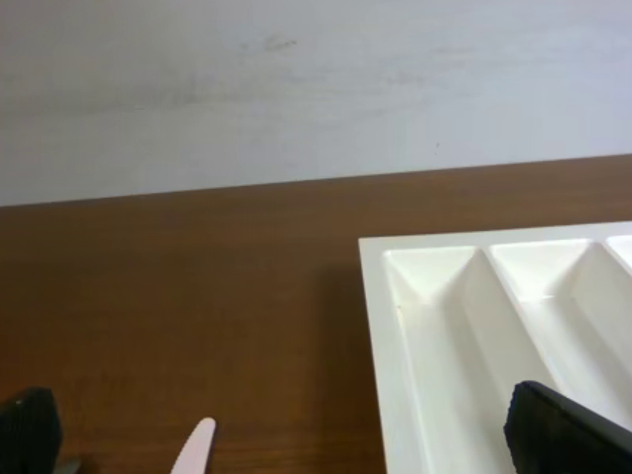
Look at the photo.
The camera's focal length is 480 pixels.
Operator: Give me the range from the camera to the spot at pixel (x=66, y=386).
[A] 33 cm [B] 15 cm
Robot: A
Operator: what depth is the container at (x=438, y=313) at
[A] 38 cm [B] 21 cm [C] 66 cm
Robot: A
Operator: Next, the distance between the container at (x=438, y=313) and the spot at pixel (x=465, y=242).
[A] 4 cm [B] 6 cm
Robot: B
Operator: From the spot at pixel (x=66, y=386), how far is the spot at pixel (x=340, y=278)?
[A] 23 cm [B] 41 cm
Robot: A
